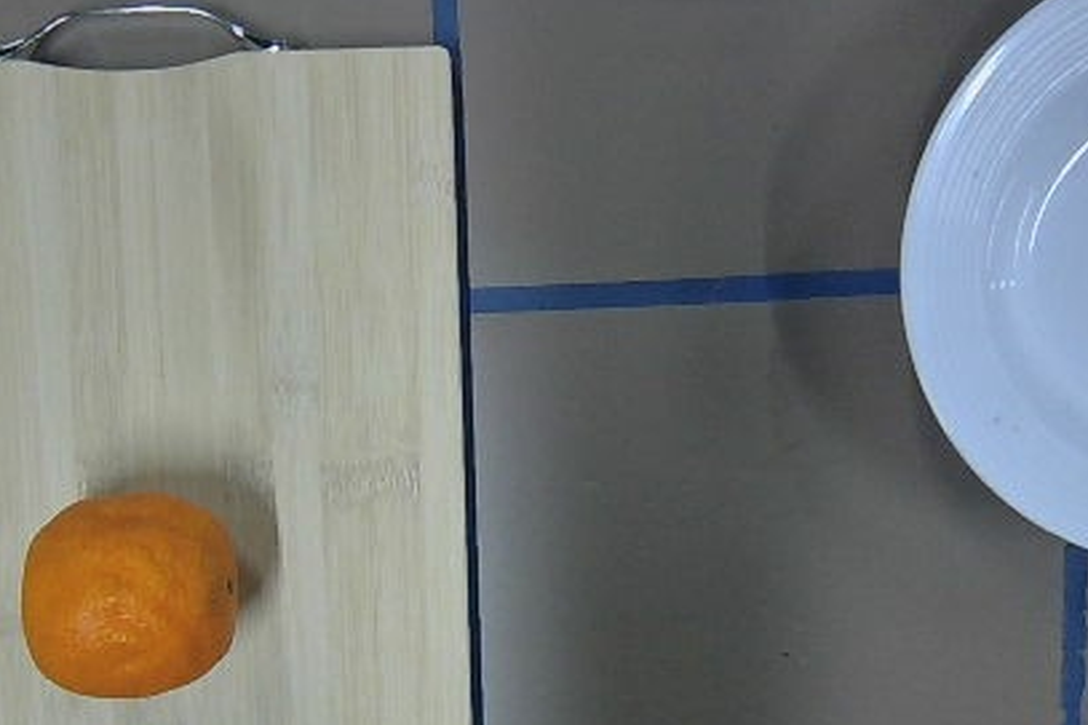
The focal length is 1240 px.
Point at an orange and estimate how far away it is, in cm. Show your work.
Pixel: (129, 597)
Endpoints: (22, 596), (241, 596)
Size in pixels = 241 − 22 = 219 px
Physical size ≈ 7.5 cm
Distance = focal length × physical size ÷ size in pixels = 1240 × 7.5 ÷ 219 = 42.5 cm
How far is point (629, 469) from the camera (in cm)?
48.7
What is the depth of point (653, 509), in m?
0.49
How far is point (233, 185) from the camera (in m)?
0.46
